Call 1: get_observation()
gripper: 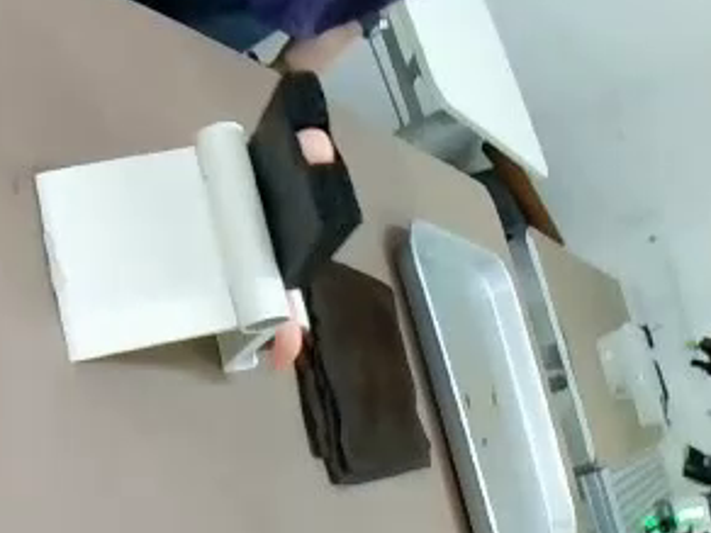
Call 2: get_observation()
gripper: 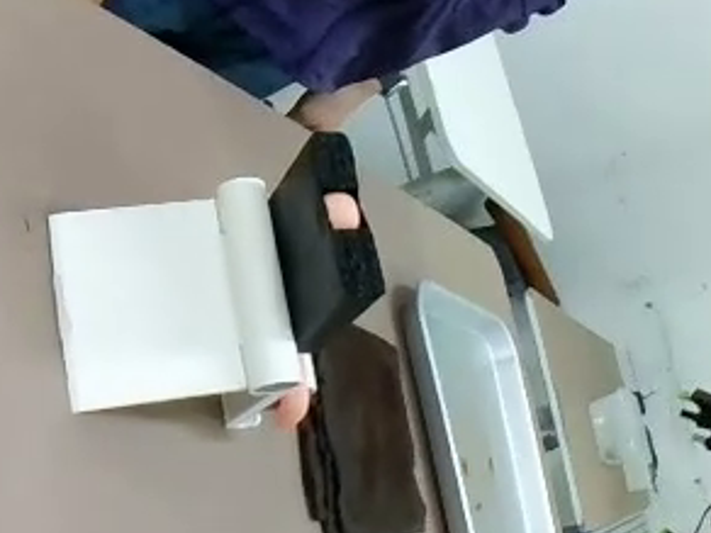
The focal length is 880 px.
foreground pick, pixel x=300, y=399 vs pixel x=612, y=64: pixel x=300, y=399
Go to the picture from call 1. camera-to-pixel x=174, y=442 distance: 18 in
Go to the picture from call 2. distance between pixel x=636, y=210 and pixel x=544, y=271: 22 in
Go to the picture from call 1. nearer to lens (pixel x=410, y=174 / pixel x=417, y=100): pixel x=410, y=174
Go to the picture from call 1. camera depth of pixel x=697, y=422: 135 in
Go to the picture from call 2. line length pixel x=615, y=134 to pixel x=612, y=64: 22 in
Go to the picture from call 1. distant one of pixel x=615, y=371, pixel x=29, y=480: pixel x=615, y=371
